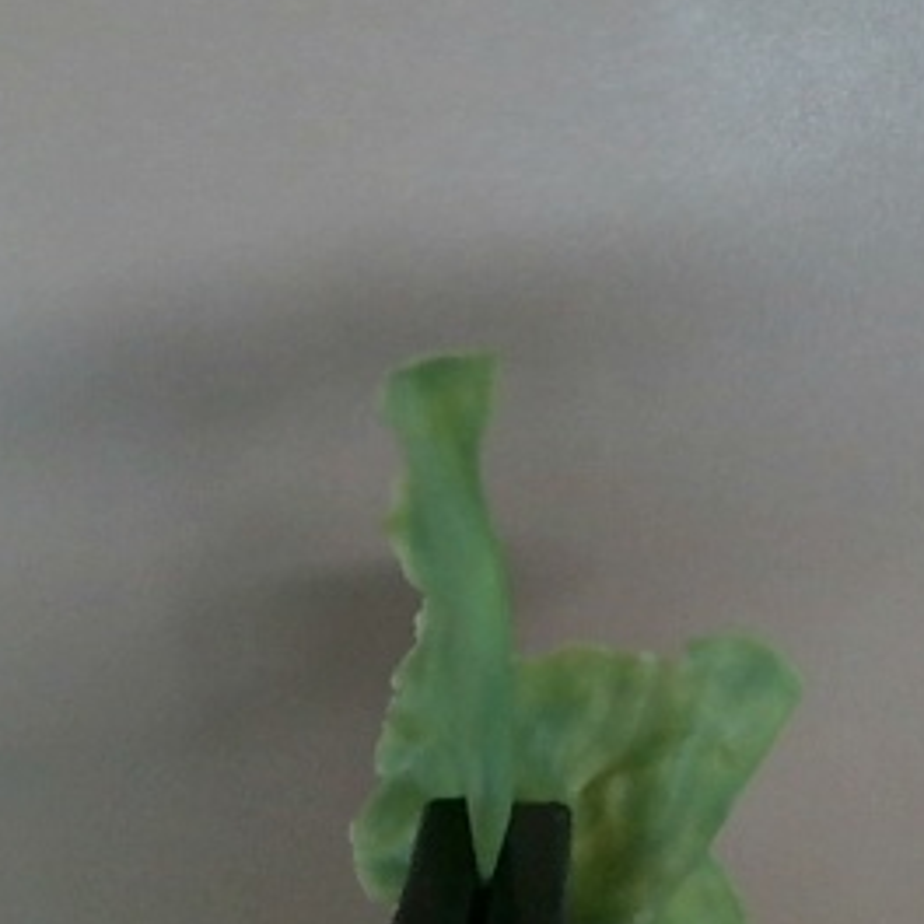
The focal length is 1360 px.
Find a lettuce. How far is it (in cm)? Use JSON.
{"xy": [642, 740], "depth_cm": 16.3}
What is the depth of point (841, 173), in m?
0.303
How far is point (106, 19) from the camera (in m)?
0.303
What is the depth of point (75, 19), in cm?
30.3
